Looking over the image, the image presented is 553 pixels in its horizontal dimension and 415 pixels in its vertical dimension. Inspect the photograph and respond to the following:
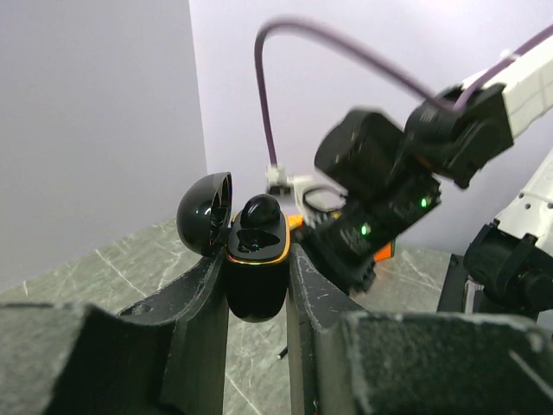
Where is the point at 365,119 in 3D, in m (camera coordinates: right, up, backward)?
(0.075, 0.074, -0.278)

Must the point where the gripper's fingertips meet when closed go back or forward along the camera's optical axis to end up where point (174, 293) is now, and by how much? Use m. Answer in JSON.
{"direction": "back", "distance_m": 0.061}

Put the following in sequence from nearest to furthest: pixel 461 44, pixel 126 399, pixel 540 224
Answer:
pixel 126 399, pixel 540 224, pixel 461 44

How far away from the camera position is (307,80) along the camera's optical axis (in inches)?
30.26

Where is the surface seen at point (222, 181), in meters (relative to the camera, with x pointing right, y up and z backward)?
(-0.020, 0.011, -0.129)

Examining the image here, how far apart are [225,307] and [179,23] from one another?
916 mm

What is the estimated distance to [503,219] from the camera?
1.323 feet

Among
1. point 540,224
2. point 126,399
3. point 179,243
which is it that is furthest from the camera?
point 179,243

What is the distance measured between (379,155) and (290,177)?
0.381ft

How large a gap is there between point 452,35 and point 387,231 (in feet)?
1.563

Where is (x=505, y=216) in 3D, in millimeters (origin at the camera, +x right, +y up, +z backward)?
(277, -8, -402)

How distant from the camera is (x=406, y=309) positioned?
1.700 ft

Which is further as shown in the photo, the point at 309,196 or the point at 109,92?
the point at 109,92

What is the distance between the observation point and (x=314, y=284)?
96 mm

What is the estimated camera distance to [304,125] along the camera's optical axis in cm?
80.8

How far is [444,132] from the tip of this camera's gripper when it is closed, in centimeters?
22.4

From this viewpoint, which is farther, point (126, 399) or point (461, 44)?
point (461, 44)

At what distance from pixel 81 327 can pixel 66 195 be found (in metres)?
0.788

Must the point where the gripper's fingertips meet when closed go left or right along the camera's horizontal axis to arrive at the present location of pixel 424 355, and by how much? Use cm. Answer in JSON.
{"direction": "right", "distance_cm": 2.0}

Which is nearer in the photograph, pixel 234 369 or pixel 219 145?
pixel 234 369

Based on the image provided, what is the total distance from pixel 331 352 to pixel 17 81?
0.755 meters

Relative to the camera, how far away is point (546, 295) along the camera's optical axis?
0.370 metres

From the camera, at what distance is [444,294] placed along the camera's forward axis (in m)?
0.558

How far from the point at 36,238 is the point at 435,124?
734 mm

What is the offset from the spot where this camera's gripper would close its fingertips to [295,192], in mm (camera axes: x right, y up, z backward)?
(28, 37, -224)

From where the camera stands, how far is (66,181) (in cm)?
69.6

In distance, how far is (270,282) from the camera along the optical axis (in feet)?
0.381
